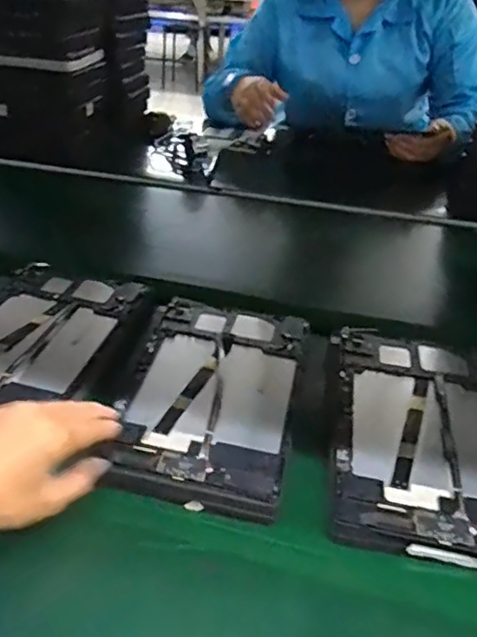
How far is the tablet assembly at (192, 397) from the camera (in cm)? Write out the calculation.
Opposite edges: (218, 308), (185, 507)
Physical size ~ 18.1 cm
Size in the image = sqrt((218 - 185)**2 + (507 - 308)**2) = 202 px
Focal length ~ 590 px
Depth = focal length * physical size / size in the image = 590 * 18.1 / 202 = 52.9 cm
